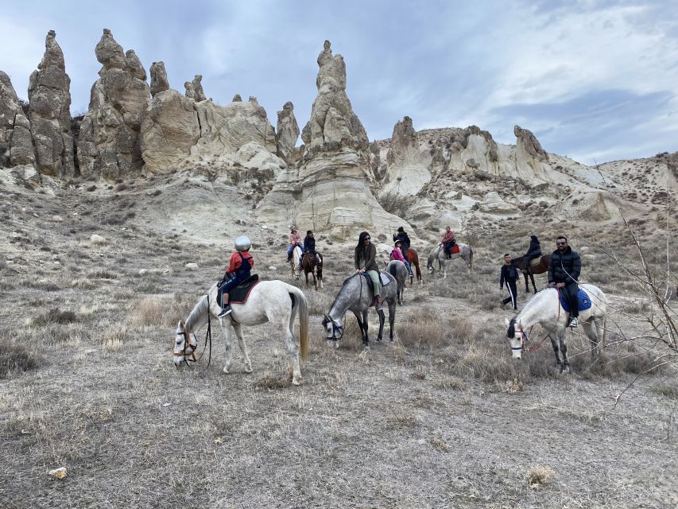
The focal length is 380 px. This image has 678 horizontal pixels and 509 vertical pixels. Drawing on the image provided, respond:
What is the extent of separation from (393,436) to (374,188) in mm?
34851

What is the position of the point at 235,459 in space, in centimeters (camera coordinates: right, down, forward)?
(-114, 226, 423)

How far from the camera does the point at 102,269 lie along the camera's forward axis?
18484mm

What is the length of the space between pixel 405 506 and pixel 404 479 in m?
0.38

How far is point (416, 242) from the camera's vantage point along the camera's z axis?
34000mm

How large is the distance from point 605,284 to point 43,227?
113ft

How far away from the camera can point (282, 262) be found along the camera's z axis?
24438mm

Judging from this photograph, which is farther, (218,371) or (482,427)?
(218,371)

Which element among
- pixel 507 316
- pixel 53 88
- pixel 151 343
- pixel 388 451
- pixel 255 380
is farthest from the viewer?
pixel 53 88

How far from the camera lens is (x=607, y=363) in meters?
6.73

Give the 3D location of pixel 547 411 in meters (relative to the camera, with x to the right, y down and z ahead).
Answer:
(2.99, 2.26, 5.50)

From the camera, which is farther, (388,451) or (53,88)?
(53,88)

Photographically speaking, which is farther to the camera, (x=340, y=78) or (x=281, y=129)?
(x=281, y=129)

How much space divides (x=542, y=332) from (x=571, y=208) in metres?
38.3

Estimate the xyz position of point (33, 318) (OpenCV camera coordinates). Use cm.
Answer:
(-772, 162, 969)

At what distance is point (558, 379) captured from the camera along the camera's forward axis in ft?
21.8

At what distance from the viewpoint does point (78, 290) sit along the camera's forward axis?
1416cm

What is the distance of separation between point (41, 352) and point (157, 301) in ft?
14.4

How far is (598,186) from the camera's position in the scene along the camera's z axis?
56594 millimetres

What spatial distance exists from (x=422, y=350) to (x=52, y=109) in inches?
1835

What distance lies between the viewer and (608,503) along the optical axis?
3.50 meters

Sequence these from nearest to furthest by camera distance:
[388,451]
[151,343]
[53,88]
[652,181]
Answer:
[388,451] → [151,343] → [53,88] → [652,181]

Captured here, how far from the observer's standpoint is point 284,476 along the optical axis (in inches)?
156
